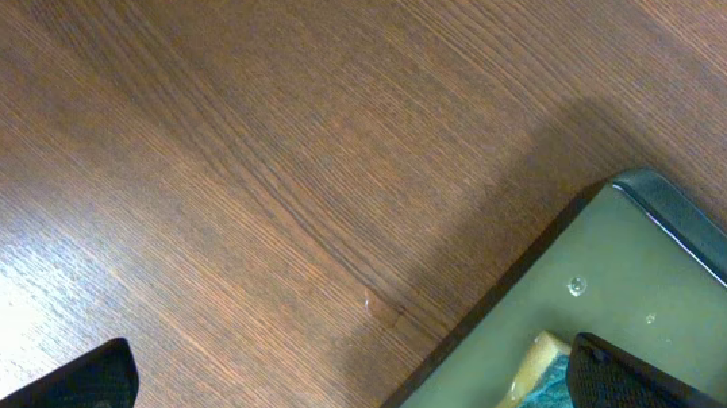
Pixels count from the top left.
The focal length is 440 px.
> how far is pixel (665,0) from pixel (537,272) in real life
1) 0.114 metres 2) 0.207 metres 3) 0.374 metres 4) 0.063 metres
2) 0.207 metres
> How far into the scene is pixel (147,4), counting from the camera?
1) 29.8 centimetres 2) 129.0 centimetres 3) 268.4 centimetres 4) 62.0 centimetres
1) 29.8 centimetres
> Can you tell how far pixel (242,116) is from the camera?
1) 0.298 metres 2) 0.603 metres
1) 0.298 metres
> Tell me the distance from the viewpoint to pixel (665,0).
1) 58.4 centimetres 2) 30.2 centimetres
2) 30.2 centimetres
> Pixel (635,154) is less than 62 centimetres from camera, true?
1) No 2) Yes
2) Yes
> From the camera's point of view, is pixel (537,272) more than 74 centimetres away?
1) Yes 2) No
2) No
